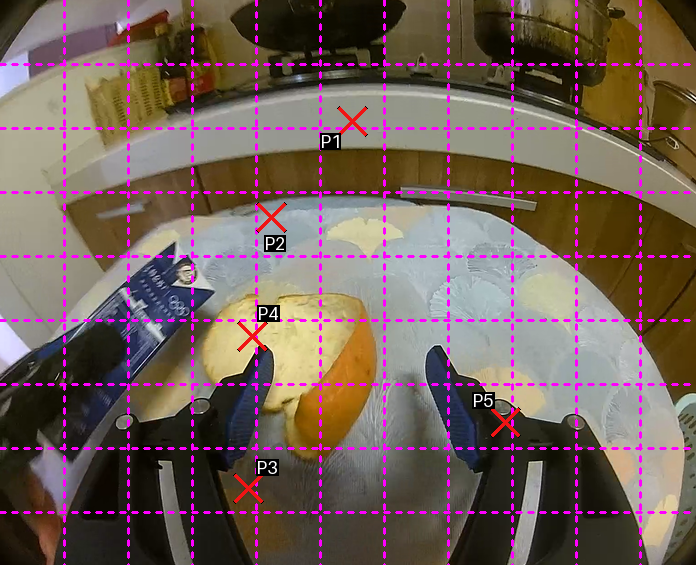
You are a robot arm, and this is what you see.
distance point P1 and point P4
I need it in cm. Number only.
18.5
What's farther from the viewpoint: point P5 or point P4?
point P4
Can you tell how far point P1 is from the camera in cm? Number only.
20.7
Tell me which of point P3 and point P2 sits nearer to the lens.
point P3
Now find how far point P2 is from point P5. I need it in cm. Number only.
22.8
